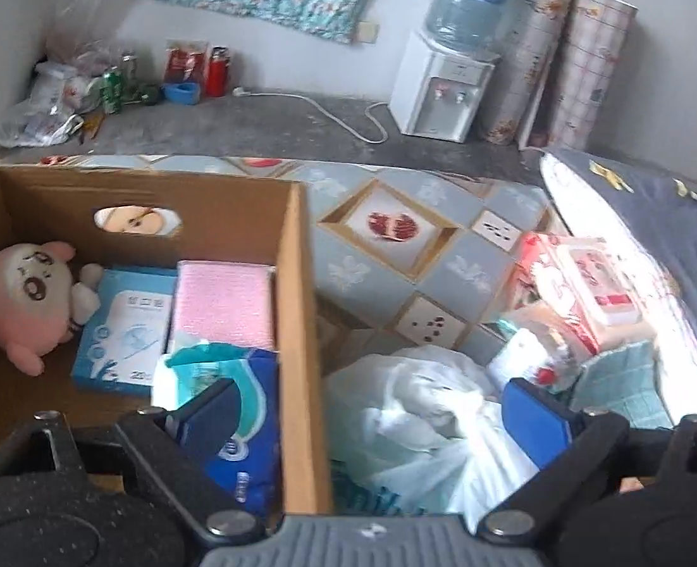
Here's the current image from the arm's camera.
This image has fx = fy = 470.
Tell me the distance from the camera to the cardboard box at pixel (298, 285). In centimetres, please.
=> 30.9 cm.
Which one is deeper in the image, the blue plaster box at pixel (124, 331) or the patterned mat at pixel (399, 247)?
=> The patterned mat.
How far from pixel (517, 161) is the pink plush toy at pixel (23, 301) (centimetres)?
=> 182.9 cm.
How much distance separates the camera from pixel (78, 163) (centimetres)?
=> 53.1 cm.
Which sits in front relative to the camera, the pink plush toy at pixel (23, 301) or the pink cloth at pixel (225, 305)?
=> The pink plush toy.
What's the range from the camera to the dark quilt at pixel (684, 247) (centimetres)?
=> 61.6 cm.
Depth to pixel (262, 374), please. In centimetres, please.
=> 32.1 cm.
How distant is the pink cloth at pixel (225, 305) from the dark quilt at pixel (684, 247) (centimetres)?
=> 67.8 cm.
